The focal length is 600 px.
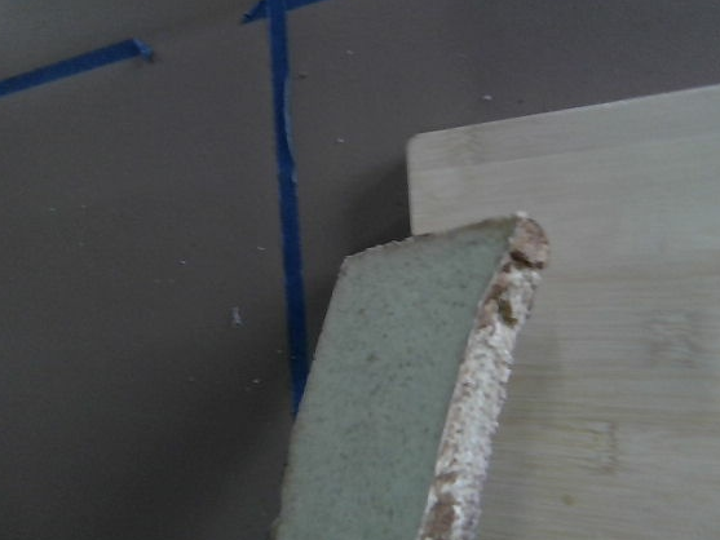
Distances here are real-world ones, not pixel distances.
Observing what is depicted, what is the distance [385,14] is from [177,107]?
0.123m

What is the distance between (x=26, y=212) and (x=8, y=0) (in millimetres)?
133

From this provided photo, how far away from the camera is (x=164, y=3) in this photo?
12.81 inches

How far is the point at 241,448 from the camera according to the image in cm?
30.6

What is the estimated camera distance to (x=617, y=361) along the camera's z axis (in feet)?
0.711

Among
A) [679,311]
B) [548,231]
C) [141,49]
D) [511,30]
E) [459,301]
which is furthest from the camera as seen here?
[141,49]

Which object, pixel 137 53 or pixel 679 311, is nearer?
pixel 679 311

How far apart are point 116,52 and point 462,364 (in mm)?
287

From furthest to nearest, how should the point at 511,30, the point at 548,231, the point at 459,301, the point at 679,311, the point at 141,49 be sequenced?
1. the point at 141,49
2. the point at 511,30
3. the point at 548,231
4. the point at 679,311
5. the point at 459,301

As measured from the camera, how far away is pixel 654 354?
21.1cm

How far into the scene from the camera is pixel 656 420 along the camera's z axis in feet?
0.692

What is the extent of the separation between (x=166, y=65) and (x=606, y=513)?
11.80 inches

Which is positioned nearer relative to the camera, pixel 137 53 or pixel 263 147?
pixel 263 147

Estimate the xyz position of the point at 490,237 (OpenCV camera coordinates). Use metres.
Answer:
(0.036, -0.009, 0.164)

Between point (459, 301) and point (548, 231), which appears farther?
point (548, 231)

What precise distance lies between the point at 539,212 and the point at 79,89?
272mm

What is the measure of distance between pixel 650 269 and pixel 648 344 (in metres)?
0.027

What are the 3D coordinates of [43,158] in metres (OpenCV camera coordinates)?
(-0.189, -0.067, 0.358)

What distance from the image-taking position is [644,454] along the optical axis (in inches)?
8.37

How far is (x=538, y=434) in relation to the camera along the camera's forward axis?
22.9 cm

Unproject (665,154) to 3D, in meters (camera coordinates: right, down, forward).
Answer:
(0.108, -0.041, 0.212)

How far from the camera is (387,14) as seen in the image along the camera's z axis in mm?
275

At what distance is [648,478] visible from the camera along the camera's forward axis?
21.2 centimetres
